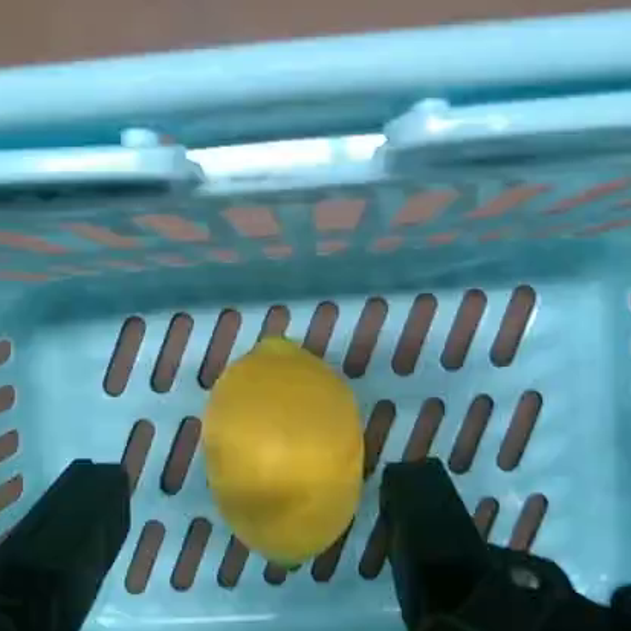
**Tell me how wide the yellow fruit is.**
around 5.9 centimeters

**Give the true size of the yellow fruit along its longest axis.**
around 8.6 centimeters

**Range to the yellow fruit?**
around 21.1 centimeters

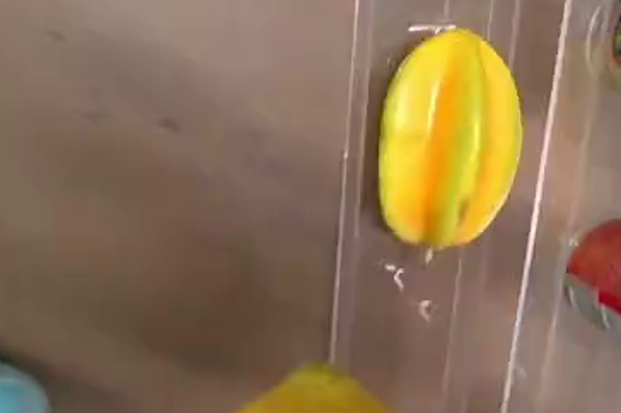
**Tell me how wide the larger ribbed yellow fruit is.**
around 6.9 centimeters

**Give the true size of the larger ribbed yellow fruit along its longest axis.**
around 10.2 centimeters

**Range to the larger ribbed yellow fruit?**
around 29.9 centimeters

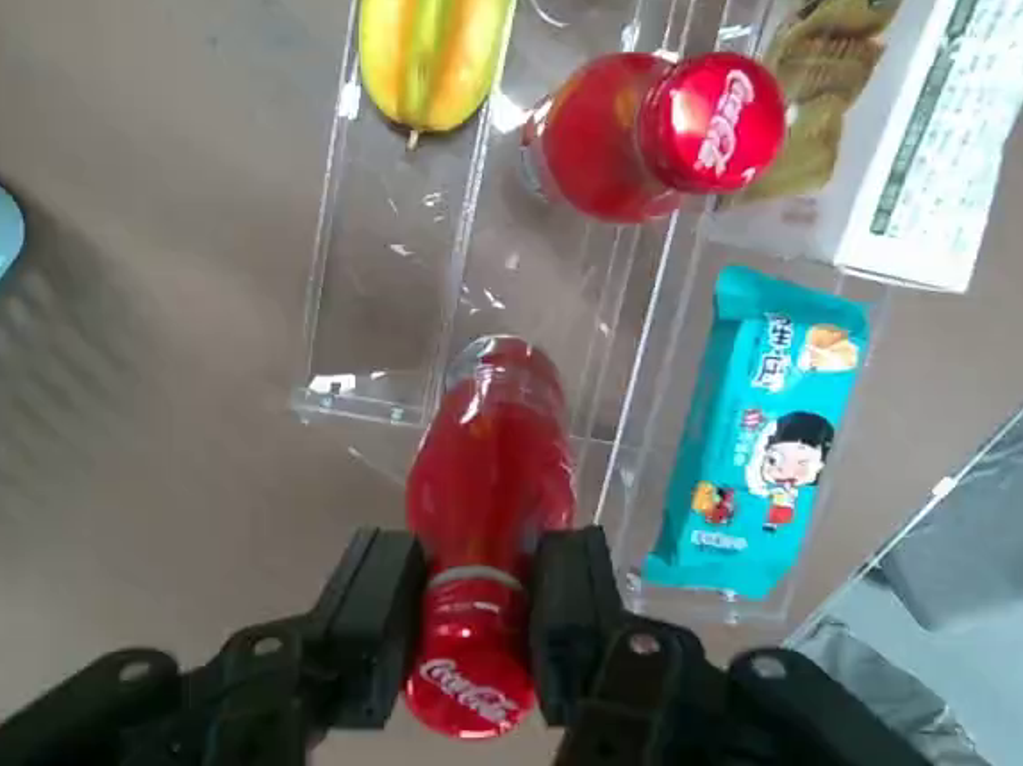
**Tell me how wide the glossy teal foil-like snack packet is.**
around 5.0 centimeters

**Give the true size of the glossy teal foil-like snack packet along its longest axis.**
around 11.8 centimeters

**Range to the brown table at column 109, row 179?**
around 36.9 centimeters

